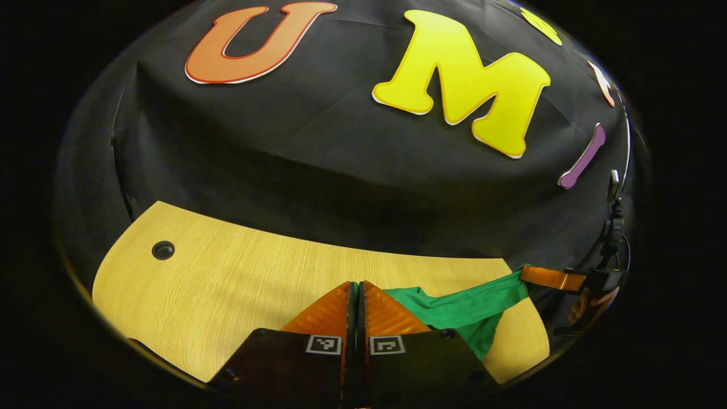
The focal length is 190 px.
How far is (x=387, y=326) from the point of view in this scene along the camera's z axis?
0.230 ft

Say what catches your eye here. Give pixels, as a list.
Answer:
- pale wood-grain bench (238, 284)
- creased black cloth wall (318, 148)
